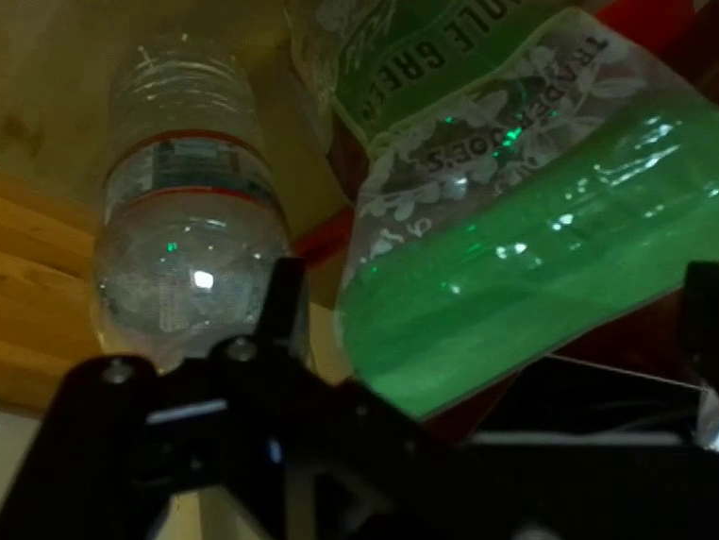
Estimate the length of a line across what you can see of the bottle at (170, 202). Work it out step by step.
Actual span ≈ 5.5 cm
Edges: (104, 196), (280, 212)
Span in the image = √((280 - 104)² + (212 - 196)²) = 177 px
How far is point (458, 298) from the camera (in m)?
0.167
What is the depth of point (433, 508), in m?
0.073
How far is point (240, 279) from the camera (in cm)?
19.3
